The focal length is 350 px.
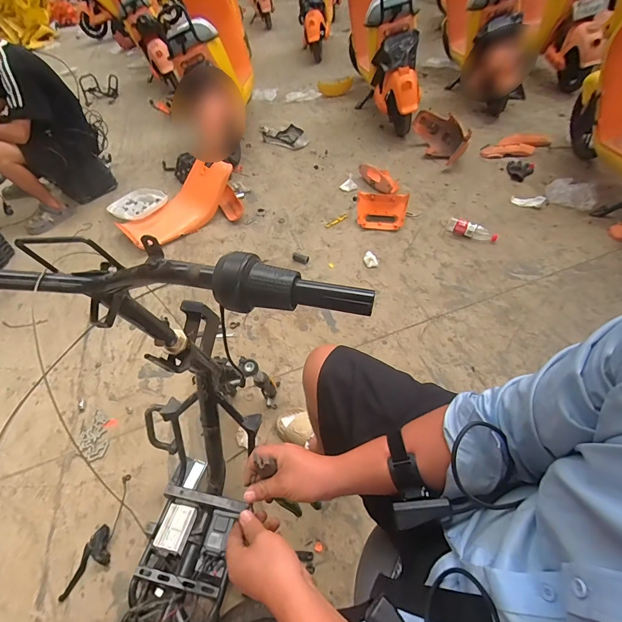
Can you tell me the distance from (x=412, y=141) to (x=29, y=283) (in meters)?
2.486

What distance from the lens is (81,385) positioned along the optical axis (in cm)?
120.9

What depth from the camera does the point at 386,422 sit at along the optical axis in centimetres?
52.9

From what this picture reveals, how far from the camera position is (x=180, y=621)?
0.719 m

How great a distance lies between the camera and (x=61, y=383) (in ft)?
3.989

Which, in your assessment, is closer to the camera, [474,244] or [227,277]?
[227,277]

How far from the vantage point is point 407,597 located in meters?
0.418

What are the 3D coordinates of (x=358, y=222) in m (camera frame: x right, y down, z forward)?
(0.237, -0.443, 1.789)

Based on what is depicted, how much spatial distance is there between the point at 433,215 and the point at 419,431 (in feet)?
5.220

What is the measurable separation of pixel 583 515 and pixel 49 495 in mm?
1251

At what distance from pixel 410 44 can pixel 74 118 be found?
6.389ft

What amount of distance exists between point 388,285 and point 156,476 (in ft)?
3.552

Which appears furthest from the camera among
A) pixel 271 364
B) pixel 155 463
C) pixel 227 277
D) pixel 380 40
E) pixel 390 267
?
pixel 380 40

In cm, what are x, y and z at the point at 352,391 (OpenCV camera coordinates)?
(6.6, 12.9, 56.2)

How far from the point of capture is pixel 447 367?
3.983ft

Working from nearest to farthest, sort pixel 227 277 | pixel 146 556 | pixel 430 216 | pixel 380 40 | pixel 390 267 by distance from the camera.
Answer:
pixel 227 277, pixel 146 556, pixel 390 267, pixel 430 216, pixel 380 40

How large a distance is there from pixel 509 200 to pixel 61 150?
7.504 ft

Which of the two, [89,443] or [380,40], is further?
[380,40]

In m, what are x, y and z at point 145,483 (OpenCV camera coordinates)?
(-0.479, 0.500, 0.980)

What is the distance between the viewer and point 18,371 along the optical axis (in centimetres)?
126.1

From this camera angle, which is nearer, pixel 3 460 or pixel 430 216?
pixel 3 460

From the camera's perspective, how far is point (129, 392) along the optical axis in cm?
118.4

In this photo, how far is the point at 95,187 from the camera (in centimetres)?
196.8
